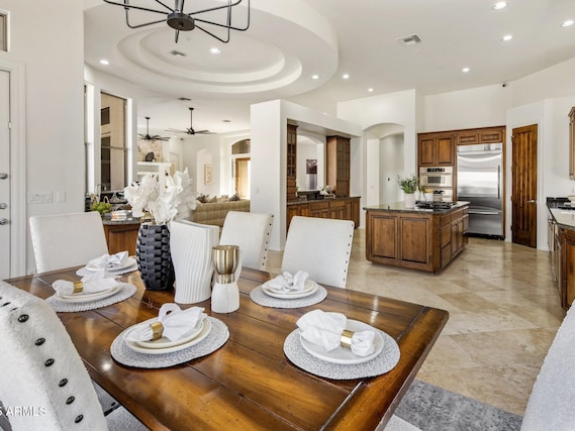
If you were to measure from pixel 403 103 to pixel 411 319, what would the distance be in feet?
23.9

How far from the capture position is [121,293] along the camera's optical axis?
1553 mm

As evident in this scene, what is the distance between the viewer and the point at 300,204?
6527 mm

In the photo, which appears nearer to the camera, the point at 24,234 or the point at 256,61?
the point at 24,234

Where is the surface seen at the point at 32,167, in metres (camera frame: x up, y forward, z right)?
(0.46, 3.28, -2.39)

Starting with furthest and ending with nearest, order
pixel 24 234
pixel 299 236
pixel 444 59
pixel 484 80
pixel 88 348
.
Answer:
pixel 484 80 → pixel 444 59 → pixel 24 234 → pixel 299 236 → pixel 88 348

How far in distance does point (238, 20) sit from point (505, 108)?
19.3ft

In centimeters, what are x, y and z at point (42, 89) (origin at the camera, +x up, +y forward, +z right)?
(119, 329, -231)

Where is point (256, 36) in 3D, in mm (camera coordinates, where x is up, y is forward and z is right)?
(2284, 4373, -397)

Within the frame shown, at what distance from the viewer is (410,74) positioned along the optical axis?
6443 millimetres

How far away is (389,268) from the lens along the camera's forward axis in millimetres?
4765

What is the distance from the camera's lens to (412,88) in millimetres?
7319

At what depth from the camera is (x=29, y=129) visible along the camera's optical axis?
3232mm

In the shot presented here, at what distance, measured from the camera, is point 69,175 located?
3.54m

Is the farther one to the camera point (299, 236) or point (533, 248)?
point (533, 248)

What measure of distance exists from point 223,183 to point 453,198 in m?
8.32

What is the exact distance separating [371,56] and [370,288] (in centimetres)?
389

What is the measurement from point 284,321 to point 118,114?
6633mm

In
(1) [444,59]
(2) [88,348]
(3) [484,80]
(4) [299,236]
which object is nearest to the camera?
(2) [88,348]

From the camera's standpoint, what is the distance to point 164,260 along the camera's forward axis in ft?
5.11

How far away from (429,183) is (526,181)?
1.89 m

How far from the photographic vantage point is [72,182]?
3.57 m

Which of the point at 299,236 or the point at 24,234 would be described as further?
the point at 24,234
